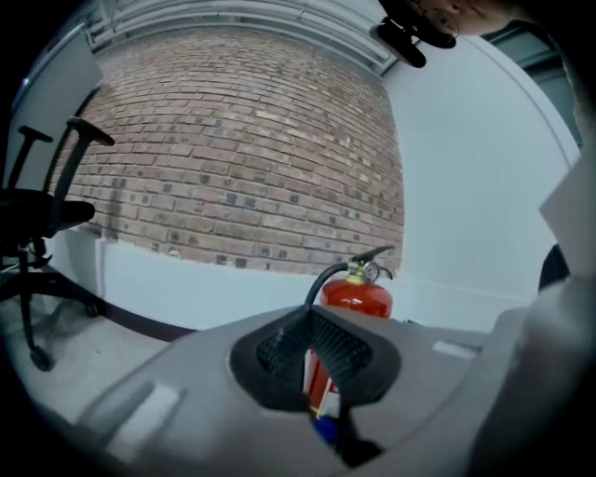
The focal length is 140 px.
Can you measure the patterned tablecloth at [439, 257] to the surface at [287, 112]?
I don't see a patterned tablecloth.
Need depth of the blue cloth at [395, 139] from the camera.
I don't see the blue cloth anywhere in the frame.
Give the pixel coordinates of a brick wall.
[233, 149]
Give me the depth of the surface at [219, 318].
~17.2 inches.
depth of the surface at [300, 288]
~22.5 inches.
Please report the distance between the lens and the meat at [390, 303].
I don't see any meat in this image.
